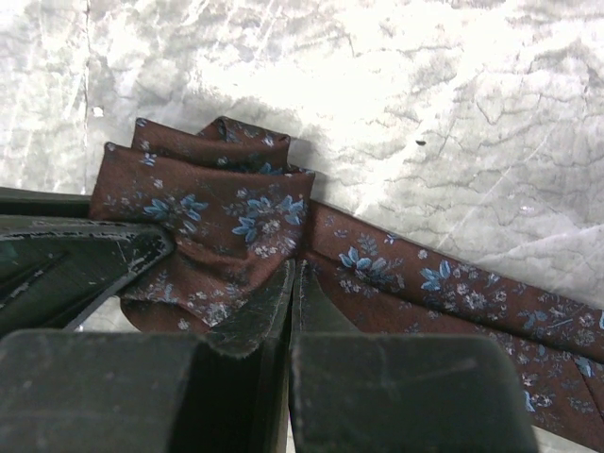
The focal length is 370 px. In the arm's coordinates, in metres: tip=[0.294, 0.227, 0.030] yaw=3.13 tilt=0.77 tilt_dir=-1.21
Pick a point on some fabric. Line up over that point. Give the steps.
Fabric: pixel (221, 186)
Spot straight below the gripper: (311, 259)
Gap right in the picture ~ -0.021 m
Gap up in the picture ~ 0.035 m
Picture right, in the arm's axes = (cos(yaw), sin(yaw)) = (cos(3.13), sin(3.13)) = (-1.000, 0.012)
Picture up, in the arm's axes = (-sin(yaw), cos(yaw)) = (-0.012, -1.000)
Move = gap right * picture right + gap up * picture up = -0.021 * (-1.000, 0.012) + 0.035 * (-0.012, -1.000) = (0.021, -0.035) m
Target = tip + move = (0.294, 0.227) + (0.021, -0.035) = (0.315, 0.192) m
Distance to move = sqrt(0.021**2 + (-0.035)**2) = 0.041 m
Lined up to begin with (within 0.02 m)? 0.041 >= 0.02, so no
